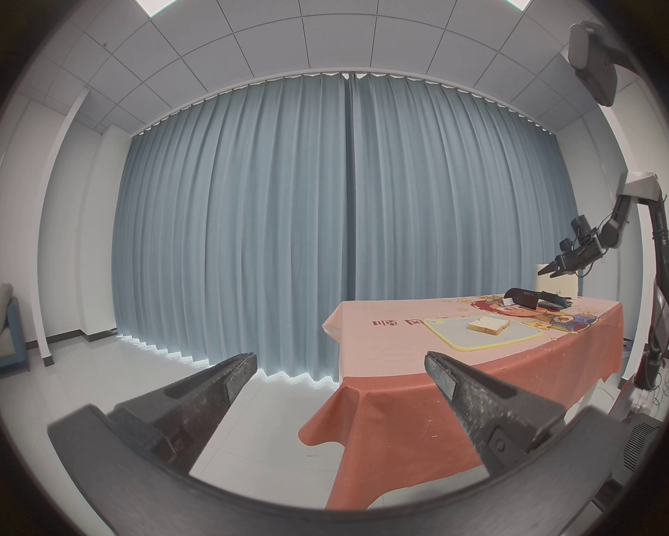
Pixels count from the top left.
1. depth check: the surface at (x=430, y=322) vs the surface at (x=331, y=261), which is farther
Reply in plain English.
In terms of distance to the camera, between the surface at (x=430, y=322) and the surface at (x=331, y=261) the larger belongs to the surface at (x=331, y=261).
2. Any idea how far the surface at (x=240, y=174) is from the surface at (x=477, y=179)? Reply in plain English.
Taking depth into account, the surface at (x=240, y=174) and the surface at (x=477, y=179) are 181.4 cm apart.
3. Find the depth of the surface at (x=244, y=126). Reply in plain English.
Judging by eye, the surface at (x=244, y=126) is 116.9 cm from the camera.
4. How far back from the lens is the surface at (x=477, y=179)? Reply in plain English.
The surface at (x=477, y=179) has a depth from the camera of 109.4 cm.
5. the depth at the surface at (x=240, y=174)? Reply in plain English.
The camera sees the surface at (x=240, y=174) at a depth of 117.1 cm.
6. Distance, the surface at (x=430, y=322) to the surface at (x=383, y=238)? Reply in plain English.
In the real scene, the surface at (x=430, y=322) and the surface at (x=383, y=238) are separated by 77.2 cm, point to point.
